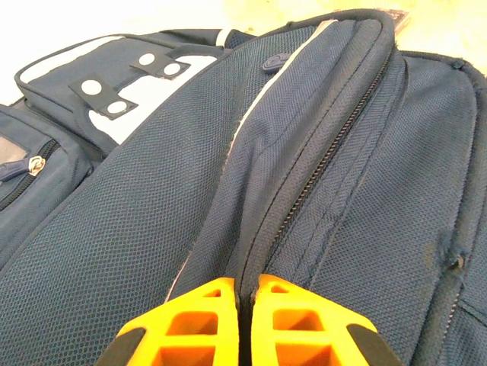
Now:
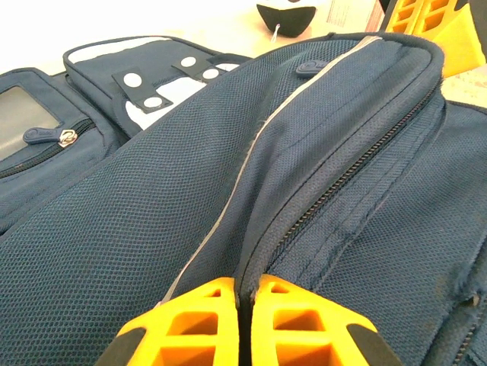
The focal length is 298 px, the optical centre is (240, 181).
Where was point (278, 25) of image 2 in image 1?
out of view
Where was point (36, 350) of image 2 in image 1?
out of view
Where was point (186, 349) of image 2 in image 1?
on the gripper
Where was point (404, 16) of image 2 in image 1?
out of view
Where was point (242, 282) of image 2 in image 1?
on the gripper
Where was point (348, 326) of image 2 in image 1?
on the gripper
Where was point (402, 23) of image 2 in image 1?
out of view
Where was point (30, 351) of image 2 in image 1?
out of view
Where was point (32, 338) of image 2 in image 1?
out of view
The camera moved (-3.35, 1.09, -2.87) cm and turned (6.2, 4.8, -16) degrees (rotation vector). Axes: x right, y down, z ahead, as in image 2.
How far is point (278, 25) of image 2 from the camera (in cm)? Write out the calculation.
Match in image 1: out of view, so can't triangulate
Depth: about 59.4 cm
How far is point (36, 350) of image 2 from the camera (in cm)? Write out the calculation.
Match in image 1: out of view, so can't triangulate
Depth: about 11.6 cm
